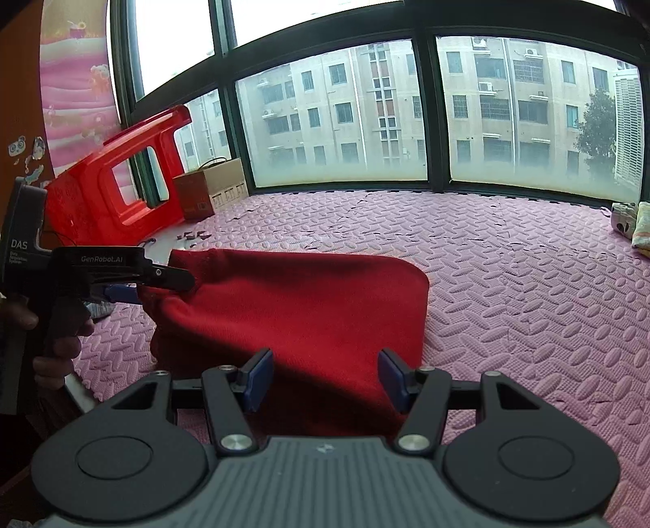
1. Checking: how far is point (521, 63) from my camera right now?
About 44.2 cm.
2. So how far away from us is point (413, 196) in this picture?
Point (413, 196) sits about 64.4 cm away.
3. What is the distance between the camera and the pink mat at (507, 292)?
Looks like 28.5 cm.
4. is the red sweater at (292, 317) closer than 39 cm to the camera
Yes.
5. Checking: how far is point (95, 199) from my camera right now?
57.9 cm from the camera.
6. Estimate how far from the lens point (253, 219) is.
Its depth is about 66.9 cm.
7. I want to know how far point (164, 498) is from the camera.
Close to 3.6 cm.
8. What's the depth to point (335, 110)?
Looks like 72.5 cm.
